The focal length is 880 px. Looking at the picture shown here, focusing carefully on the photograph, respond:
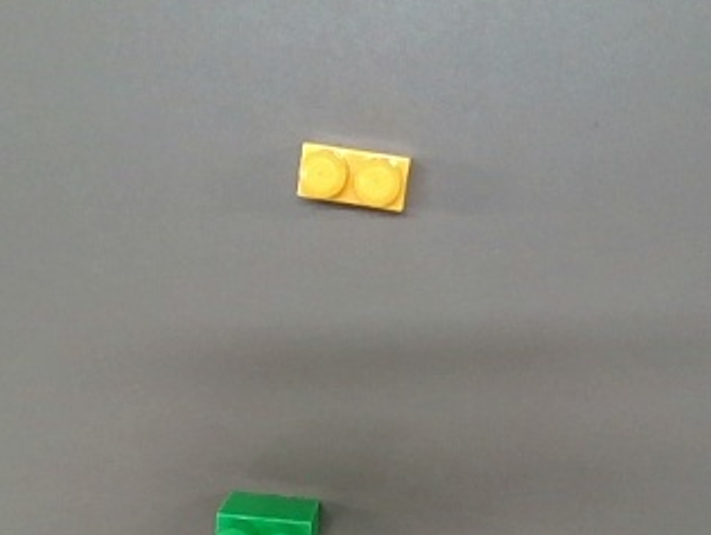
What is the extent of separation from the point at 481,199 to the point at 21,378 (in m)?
0.326

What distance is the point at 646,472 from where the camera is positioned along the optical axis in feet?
1.829

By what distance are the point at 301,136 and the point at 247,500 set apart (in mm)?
239

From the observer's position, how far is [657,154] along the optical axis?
20.91 inches

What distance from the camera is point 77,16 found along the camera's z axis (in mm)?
551

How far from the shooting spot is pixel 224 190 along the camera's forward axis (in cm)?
55.7

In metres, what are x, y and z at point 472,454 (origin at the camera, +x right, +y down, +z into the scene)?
(0.077, 0.124, 0.566)

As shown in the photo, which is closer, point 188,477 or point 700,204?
point 700,204

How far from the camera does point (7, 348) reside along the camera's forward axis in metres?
0.584

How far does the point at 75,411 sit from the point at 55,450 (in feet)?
0.108

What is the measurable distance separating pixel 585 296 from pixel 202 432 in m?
0.266

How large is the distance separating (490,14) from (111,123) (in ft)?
0.783

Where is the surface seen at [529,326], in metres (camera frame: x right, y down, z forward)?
(0.110, 0.038, 0.552)

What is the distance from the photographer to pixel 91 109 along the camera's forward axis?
1.830ft

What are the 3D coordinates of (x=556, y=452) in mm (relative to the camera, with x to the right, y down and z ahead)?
(132, 121, 561)

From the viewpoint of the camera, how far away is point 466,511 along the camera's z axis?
1.876 ft

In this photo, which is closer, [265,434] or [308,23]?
[308,23]

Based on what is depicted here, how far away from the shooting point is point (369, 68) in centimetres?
54.0

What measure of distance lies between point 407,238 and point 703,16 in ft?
0.695

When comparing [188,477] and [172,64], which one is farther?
[188,477]

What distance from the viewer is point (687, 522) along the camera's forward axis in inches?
22.04
